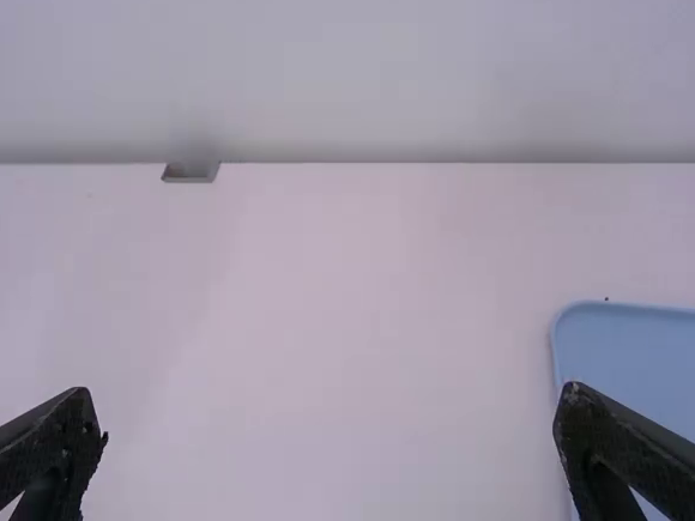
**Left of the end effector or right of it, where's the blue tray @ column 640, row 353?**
Right

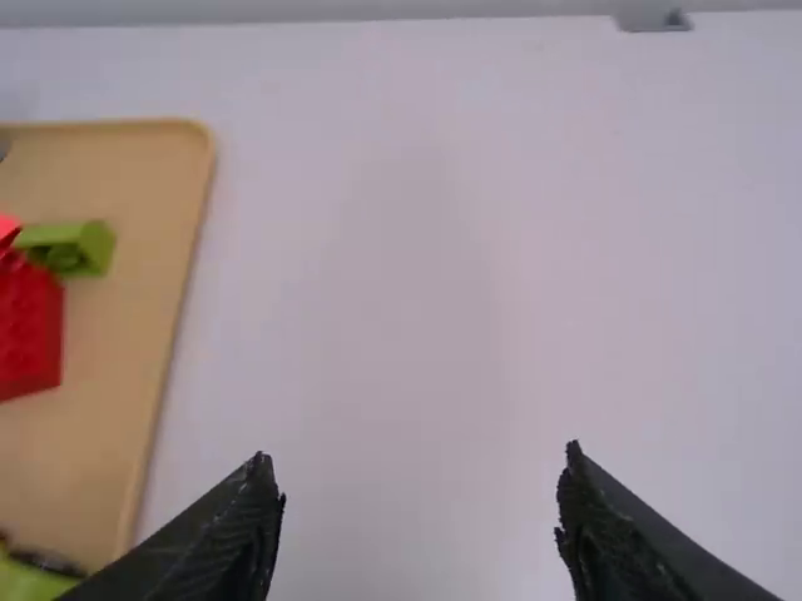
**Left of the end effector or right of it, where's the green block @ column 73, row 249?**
Left

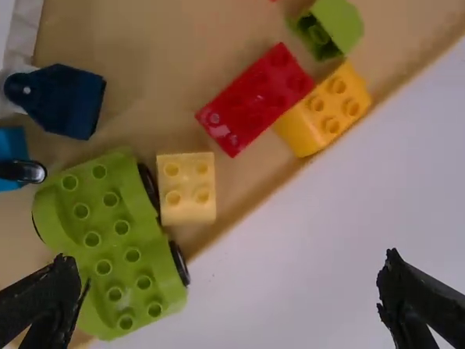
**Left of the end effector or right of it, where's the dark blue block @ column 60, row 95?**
Left

